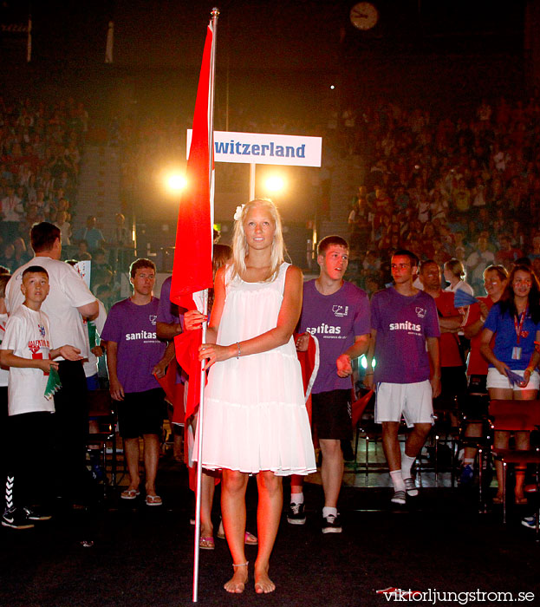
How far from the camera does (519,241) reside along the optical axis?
13219 mm

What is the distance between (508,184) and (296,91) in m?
6.80

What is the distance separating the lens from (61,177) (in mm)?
14867

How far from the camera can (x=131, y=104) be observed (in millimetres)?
18375

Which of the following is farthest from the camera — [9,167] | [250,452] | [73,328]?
[9,167]

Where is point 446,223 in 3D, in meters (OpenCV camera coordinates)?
(3.32, -1.50, 13.58)

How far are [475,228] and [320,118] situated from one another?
6.43m

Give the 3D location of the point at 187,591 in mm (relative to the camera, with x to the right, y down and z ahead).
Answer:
(-417, 1458, 3662)

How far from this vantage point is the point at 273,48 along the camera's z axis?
762 inches

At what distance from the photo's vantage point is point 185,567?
4082mm

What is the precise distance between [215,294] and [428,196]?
1107cm

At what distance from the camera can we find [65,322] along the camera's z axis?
538 centimetres

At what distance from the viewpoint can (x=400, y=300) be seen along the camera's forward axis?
618 cm

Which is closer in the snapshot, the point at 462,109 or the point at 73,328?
the point at 73,328

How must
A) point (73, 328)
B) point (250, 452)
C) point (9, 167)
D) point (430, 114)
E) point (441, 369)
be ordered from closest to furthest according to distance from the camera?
point (250, 452) < point (73, 328) < point (441, 369) < point (9, 167) < point (430, 114)

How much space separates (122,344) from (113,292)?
5920 millimetres

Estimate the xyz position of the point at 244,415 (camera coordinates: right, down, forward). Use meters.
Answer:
(-0.13, 0.56, 3.63)

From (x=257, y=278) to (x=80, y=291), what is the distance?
6.65 ft

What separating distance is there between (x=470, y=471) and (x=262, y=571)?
3509 millimetres

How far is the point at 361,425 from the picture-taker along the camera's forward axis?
6.99 m

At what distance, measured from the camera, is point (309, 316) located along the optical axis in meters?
5.43

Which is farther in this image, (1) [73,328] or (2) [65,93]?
(2) [65,93]

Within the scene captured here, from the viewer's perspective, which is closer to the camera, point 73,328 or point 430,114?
point 73,328
